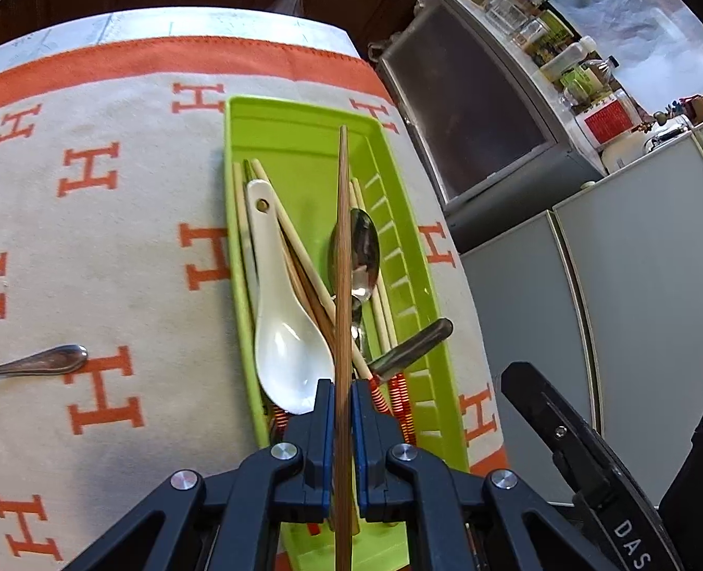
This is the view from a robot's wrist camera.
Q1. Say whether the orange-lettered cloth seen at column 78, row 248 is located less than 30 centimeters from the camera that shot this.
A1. yep

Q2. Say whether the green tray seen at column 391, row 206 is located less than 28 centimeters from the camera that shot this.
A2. yep

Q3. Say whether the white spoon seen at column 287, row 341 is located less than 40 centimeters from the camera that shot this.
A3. yep

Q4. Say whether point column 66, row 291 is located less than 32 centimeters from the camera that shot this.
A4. yep

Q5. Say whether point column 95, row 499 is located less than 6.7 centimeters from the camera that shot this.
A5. nope

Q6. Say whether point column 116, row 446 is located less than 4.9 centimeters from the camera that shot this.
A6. nope

